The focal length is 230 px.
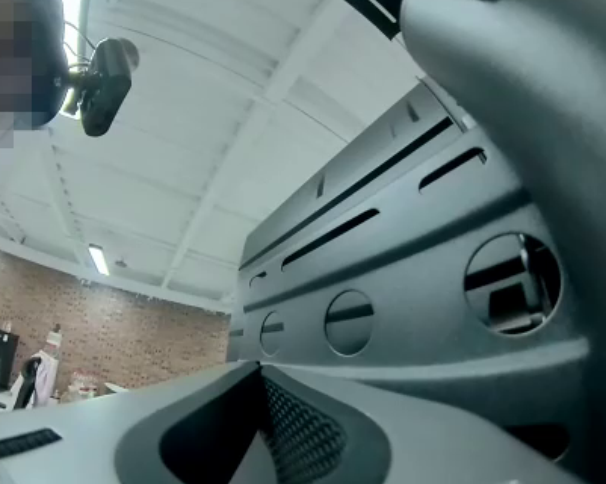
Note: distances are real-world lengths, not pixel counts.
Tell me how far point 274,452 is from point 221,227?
254.0 cm

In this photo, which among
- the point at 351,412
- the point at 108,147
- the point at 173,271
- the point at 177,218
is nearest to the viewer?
the point at 351,412

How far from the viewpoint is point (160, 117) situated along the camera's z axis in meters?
1.283

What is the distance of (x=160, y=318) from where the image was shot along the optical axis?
333.4 centimetres

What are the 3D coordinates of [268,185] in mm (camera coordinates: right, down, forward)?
(-295, -497, 1944)

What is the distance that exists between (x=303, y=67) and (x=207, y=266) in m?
2.799

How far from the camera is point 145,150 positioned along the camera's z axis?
4.897ft

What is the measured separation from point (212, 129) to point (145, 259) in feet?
8.300

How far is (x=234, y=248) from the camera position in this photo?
283.0cm

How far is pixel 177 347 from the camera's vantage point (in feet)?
10.704

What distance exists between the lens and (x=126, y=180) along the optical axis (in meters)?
1.717

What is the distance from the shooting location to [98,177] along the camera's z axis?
1634 mm

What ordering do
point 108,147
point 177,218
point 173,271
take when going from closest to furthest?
1. point 108,147
2. point 177,218
3. point 173,271

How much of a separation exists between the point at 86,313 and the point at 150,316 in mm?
1143

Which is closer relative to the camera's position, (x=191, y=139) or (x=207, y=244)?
(x=191, y=139)

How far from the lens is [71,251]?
262.0 centimetres

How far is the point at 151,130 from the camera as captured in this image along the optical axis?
4.464ft

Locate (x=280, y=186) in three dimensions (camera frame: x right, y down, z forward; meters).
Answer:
(-0.191, -0.483, 1.961)

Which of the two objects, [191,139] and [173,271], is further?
[173,271]

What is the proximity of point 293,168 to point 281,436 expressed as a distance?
184.2 centimetres

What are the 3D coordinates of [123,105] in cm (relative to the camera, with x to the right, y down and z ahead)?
(-118.4, -96.9, 113.8)

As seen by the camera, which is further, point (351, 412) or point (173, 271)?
point (173, 271)

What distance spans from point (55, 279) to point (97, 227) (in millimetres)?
1927
